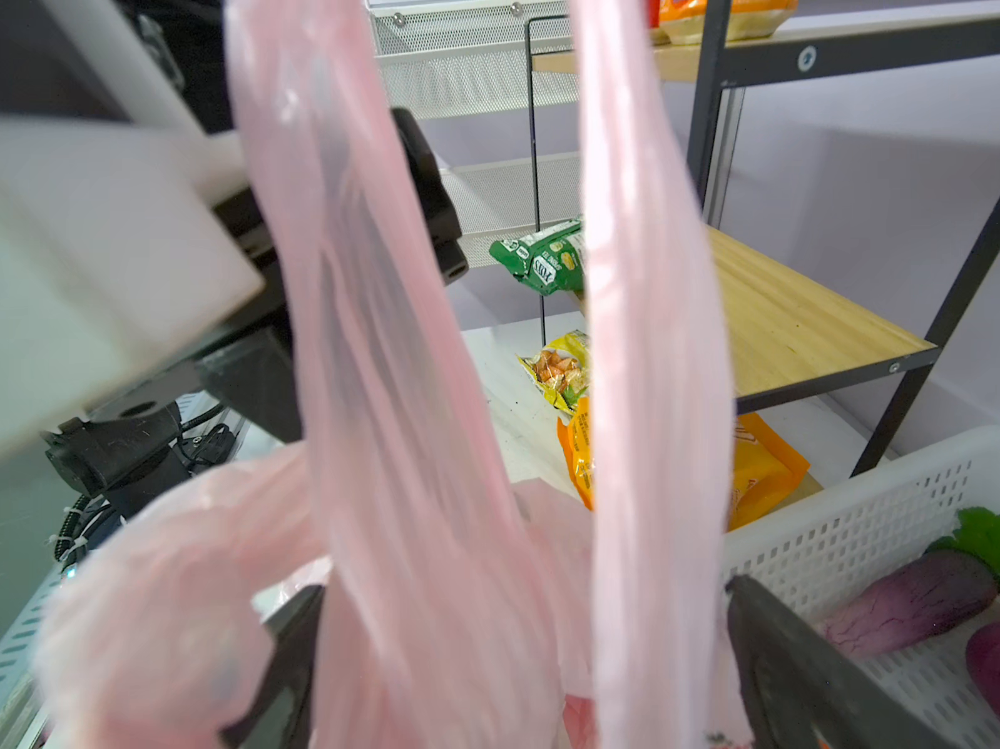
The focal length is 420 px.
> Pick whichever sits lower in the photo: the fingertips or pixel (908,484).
The fingertips are lower in the photo.
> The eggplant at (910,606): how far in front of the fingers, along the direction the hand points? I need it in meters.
Estimated 0.119 meters.
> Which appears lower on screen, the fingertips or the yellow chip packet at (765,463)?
The fingertips are lower in the picture.
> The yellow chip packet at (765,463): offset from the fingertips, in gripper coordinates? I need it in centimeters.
Move 20.0 centimeters right, 13.5 centimeters down and 20.6 centimeters forward.
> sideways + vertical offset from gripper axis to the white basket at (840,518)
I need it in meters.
To center the white basket at (840,518) on the tool axis, the gripper moves 0.216 meters right and 0.127 meters down.
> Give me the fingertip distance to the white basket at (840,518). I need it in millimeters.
Around 289 millimeters to the white basket at (840,518).
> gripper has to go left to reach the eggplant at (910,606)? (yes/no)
no
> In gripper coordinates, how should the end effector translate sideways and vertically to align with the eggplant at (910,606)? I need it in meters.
Aligning the claw with the eggplant at (910,606) in the tool frame takes 0.265 meters right and 0.178 meters down.
